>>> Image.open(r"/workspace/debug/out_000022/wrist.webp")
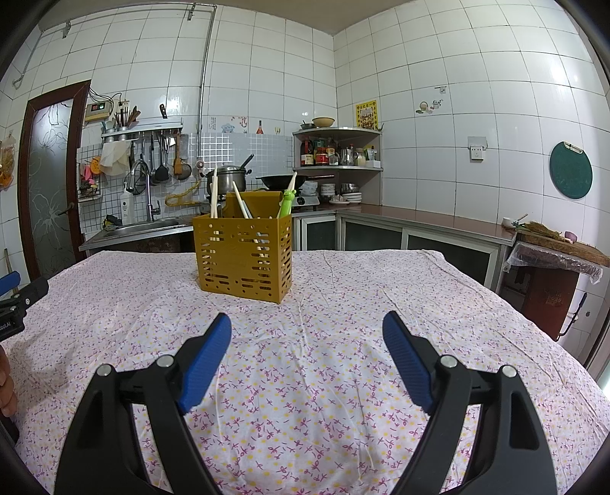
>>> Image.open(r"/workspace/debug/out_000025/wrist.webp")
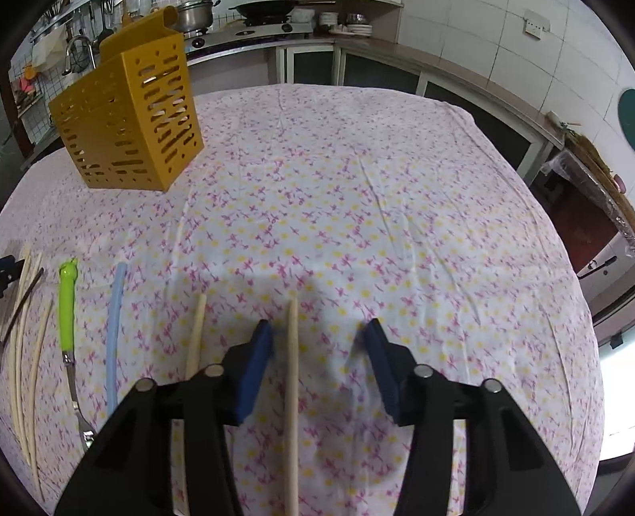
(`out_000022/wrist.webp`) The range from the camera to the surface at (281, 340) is 0.26 meters.
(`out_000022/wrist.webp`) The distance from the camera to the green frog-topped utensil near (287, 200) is 0.39 meters.
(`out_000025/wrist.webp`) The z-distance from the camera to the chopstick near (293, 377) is 0.11 meters.
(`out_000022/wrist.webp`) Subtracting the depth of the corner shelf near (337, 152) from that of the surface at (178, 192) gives -0.47 meters.
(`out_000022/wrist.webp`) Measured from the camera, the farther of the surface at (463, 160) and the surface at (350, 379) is the surface at (463, 160).
